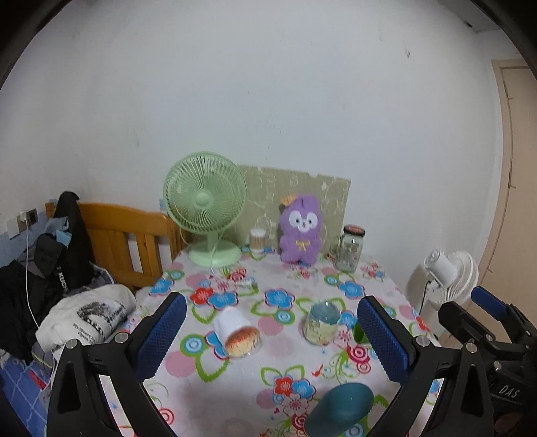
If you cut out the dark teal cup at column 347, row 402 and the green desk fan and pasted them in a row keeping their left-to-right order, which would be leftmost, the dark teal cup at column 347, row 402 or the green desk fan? the green desk fan
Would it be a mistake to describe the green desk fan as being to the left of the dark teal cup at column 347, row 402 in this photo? no
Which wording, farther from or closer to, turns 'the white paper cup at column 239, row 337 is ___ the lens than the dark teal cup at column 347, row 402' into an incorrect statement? closer to
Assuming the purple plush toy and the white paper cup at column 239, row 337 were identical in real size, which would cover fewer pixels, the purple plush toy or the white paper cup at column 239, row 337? the purple plush toy
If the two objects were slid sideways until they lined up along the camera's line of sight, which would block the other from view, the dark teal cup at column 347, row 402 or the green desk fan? the dark teal cup
